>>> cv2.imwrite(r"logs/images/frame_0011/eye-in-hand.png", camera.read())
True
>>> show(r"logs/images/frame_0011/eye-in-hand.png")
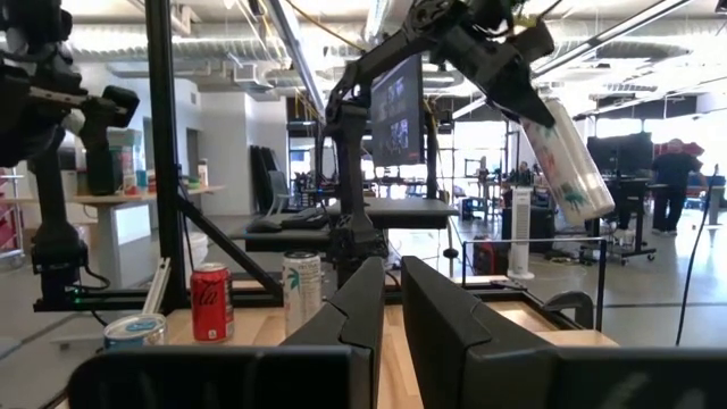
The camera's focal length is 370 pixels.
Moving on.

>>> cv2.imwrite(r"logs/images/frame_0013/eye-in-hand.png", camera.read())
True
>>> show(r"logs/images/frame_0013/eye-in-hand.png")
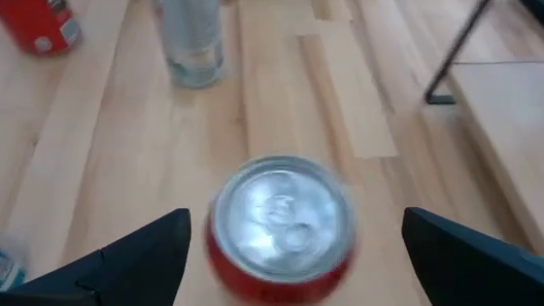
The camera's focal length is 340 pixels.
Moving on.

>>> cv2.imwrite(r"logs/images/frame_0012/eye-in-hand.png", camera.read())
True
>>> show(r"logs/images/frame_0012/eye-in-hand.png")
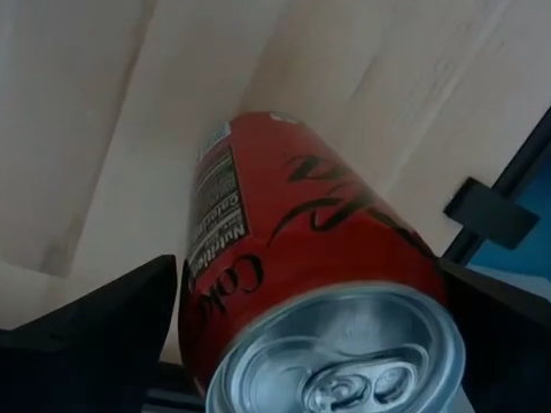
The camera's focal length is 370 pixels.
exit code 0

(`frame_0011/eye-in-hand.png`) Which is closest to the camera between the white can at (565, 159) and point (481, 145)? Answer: The white can at (565, 159).
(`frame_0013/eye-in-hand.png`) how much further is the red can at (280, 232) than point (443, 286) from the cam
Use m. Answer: About 0.04 m.
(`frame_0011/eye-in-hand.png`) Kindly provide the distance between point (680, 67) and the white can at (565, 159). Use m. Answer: About 6.39 m.
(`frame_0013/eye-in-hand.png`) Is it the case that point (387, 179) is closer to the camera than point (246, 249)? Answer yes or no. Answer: No.
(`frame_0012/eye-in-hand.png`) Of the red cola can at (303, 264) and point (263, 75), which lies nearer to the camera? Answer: The red cola can at (303, 264).
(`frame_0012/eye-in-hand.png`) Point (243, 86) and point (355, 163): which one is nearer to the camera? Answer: Point (243, 86).
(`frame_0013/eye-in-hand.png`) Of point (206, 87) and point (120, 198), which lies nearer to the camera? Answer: Point (120, 198).
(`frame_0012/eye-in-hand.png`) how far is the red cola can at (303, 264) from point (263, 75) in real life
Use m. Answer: About 0.12 m.
